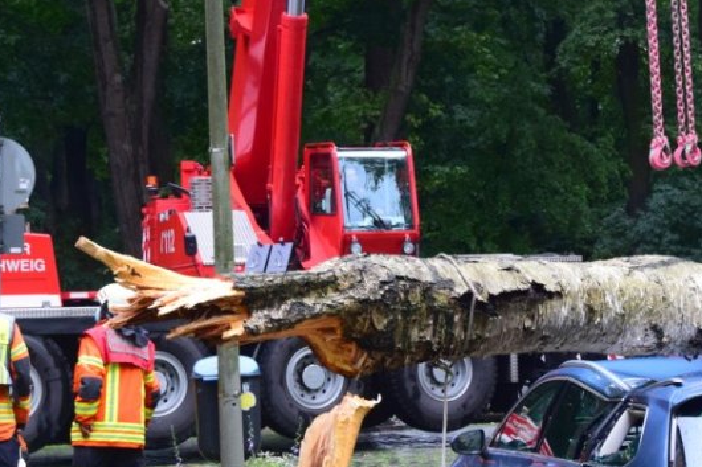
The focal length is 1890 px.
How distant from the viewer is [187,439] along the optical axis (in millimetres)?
20340

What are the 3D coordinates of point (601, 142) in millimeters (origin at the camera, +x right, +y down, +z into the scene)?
(5406, -1972, 40602)

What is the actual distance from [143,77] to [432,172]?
8.65 meters

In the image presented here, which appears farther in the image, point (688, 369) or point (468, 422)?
point (468, 422)

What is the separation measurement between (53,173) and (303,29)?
22.0m

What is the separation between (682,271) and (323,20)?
99.1 feet

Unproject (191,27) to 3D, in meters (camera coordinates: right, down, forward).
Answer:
(-3.09, -4.01, 37.10)

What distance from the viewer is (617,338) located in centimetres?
778

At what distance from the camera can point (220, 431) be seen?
12.5 metres

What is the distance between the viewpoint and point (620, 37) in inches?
1431

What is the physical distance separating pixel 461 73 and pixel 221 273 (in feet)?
81.4

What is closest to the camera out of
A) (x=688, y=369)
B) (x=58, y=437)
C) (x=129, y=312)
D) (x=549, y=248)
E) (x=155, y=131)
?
(x=129, y=312)

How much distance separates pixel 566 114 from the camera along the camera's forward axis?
1603 inches

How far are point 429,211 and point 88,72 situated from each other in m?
7.30

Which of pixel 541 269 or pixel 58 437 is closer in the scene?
pixel 541 269

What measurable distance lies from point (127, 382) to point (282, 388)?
762 centimetres

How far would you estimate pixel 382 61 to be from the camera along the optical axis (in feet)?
122

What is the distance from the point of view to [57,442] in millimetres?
19491

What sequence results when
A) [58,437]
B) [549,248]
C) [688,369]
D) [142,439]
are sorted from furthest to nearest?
[549,248] → [58,437] → [142,439] → [688,369]

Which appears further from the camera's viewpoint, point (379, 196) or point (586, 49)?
point (586, 49)

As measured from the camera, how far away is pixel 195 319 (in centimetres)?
679

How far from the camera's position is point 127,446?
11951mm

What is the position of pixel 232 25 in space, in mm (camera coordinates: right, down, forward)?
(-1250, -2201, 20197)
